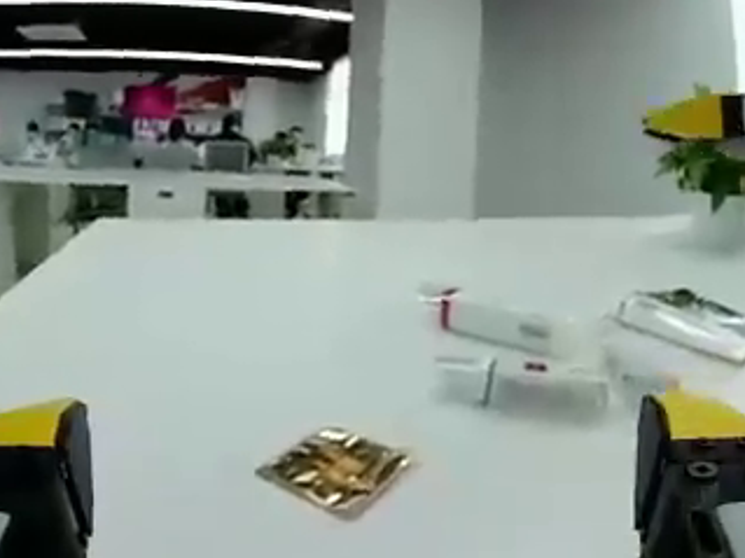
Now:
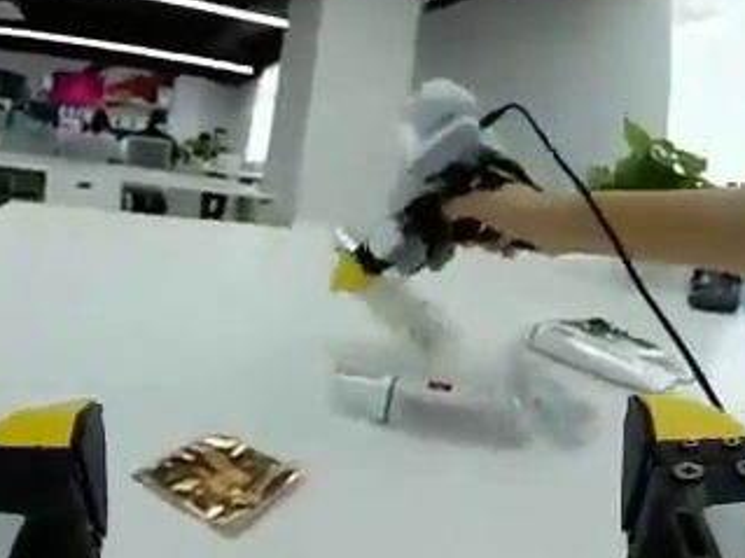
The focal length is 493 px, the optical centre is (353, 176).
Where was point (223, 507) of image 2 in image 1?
[340, 494]
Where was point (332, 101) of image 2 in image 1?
[405, 91]
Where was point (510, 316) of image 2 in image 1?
[597, 292]
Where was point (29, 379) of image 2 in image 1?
[142, 389]
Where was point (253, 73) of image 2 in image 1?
[322, 68]
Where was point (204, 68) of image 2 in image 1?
[273, 68]
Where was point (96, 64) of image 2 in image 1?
[165, 74]
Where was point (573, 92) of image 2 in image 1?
[641, 61]
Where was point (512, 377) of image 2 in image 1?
[603, 353]
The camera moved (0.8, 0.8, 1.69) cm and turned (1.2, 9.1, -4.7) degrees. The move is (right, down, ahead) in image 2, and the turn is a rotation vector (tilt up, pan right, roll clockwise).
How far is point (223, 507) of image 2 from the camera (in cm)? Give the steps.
Same point in image 1: (340, 494)
Lens distortion: too large to triangulate
Depth by eye ≈ 18.2 cm
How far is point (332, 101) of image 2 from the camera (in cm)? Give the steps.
Same point in image 1: (405, 91)
Lens distortion: small
Corrected for the turn = (405, 91) rotated by (-1.2, -9.1, 4.7) degrees = (333, 103)
Disparity in y = 103 - 101 = 2 px, too small to triangulate
Depth by eye ≈ 307.2 cm
